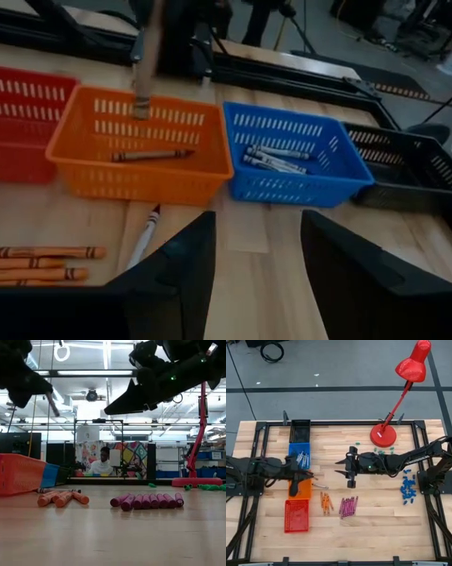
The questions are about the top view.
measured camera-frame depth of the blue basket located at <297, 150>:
404 millimeters
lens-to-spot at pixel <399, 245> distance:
335 millimeters
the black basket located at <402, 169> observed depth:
441 millimeters
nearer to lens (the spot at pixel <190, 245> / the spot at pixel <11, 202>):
the spot at pixel <190, 245>
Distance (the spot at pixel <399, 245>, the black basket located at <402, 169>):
150 millimeters
